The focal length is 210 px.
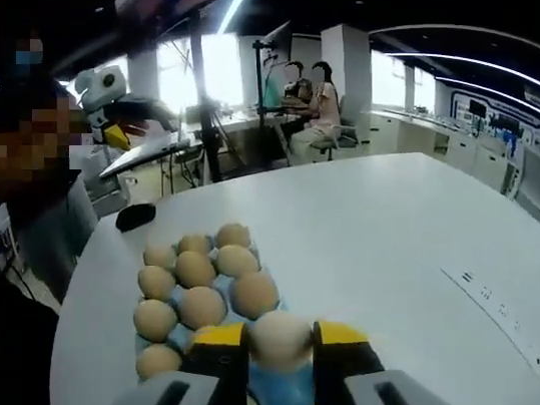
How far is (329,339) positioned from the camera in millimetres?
78

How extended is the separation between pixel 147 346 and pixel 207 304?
7.4cm

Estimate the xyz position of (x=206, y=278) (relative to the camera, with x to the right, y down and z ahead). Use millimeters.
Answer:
(-63, 73, 192)

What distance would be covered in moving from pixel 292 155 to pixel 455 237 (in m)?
1.99

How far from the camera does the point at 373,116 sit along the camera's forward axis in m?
2.78

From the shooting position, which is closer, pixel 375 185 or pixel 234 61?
pixel 375 185

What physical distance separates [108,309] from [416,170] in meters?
0.79

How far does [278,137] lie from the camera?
208.1cm

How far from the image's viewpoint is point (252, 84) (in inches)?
150.19

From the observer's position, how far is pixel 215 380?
0.160ft

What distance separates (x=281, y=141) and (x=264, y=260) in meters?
1.96

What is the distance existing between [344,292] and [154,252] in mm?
225

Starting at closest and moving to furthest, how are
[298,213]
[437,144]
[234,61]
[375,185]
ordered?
[298,213], [375,185], [437,144], [234,61]

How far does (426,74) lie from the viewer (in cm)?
424.6

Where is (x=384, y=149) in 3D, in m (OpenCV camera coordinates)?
(1.645, -0.808, 2.697)

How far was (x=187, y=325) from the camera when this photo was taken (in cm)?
14.1

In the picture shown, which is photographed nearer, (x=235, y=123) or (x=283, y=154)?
(x=235, y=123)

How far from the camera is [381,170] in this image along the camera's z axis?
1.741ft

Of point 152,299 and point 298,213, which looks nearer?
point 152,299

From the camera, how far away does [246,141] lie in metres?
2.11

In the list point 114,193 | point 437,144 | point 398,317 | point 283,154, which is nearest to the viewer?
point 398,317

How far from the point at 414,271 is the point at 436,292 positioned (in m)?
0.04

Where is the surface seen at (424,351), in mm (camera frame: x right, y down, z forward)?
(147, 138, 122)
